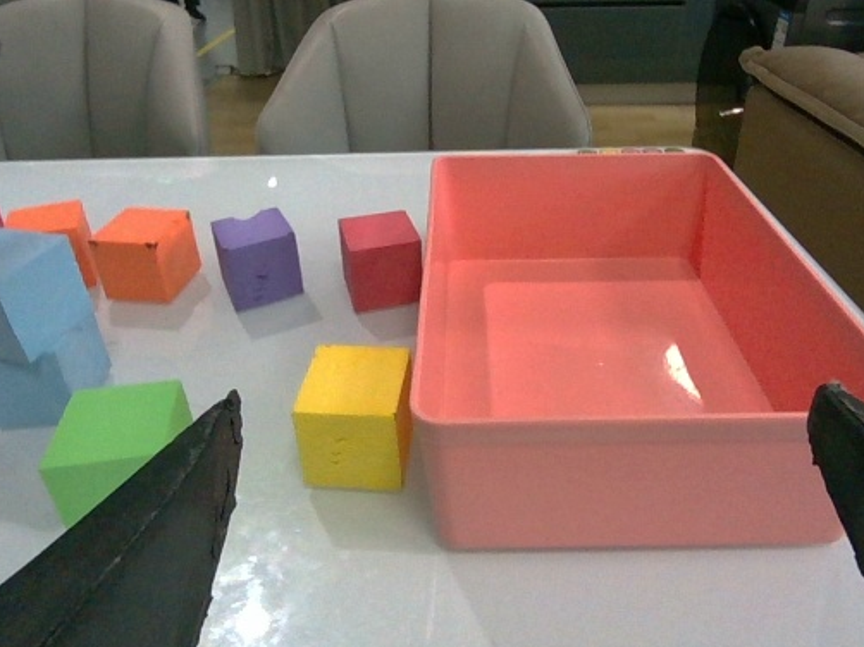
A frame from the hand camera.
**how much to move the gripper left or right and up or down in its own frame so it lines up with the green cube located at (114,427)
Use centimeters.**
Aligning the claw with the green cube located at (114,427) in the tool frame takes 18.9 centimeters left and 20.2 centimeters down.

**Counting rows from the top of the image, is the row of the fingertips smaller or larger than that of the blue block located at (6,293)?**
The row number is larger for the fingertips.

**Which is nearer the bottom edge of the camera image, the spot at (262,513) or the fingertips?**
The spot at (262,513) is closer to the bottom edge than the fingertips.

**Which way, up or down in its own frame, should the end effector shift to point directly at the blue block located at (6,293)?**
For pointing at the blue block located at (6,293), the required vertical shift in the gripper's own frame is down.

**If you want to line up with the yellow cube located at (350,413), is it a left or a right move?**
I'm going with left.

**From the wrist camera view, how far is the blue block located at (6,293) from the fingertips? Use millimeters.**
My estimate: 393 millimeters.

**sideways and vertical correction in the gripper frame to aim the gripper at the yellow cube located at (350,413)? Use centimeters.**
To center the yellow cube located at (350,413) on the tool axis, the gripper moves 5.9 centimeters left and 19.7 centimeters down.

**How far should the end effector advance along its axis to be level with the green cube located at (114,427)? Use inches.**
7.9 inches along the approach axis.

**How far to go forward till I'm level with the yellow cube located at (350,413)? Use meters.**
About 0.209 meters along the axis.

